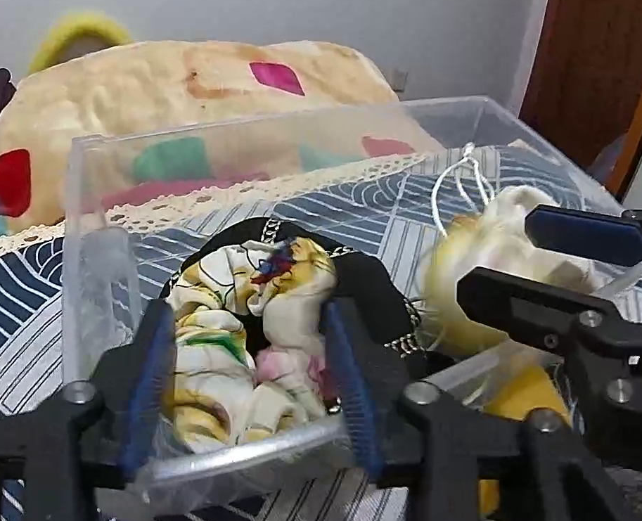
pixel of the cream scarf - column 245, row 346
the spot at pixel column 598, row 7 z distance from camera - 59.1 inches
